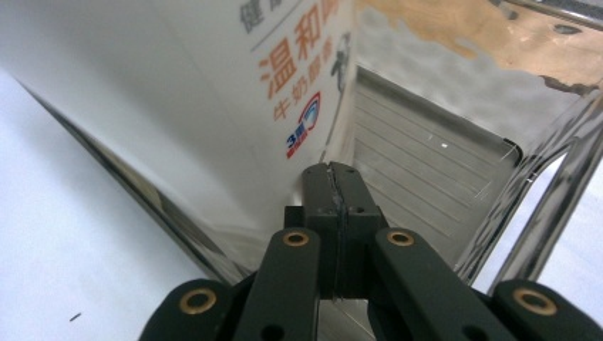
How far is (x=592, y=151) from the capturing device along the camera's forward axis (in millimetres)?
92

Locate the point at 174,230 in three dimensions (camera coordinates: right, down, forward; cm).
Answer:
(-7.2, 3.5, 17.6)

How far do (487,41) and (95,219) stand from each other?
0.762 feet

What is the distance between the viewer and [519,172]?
157 millimetres

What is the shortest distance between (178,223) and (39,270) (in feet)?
0.276

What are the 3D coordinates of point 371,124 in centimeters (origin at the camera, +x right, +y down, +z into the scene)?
(4.4, -2.8, 19.2)

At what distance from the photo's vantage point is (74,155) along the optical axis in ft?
0.687

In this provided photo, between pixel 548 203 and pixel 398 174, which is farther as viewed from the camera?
pixel 398 174

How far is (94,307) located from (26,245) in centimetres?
6.5

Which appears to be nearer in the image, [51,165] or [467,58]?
[467,58]

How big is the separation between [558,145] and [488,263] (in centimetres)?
6.1

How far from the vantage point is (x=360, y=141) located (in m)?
0.187

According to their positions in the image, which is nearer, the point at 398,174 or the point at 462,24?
the point at 462,24

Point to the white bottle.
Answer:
(214, 107)

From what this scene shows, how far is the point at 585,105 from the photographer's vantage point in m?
0.126

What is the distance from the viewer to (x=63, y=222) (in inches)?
7.37

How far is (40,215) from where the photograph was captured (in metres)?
0.191

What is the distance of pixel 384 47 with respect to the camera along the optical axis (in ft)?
0.614
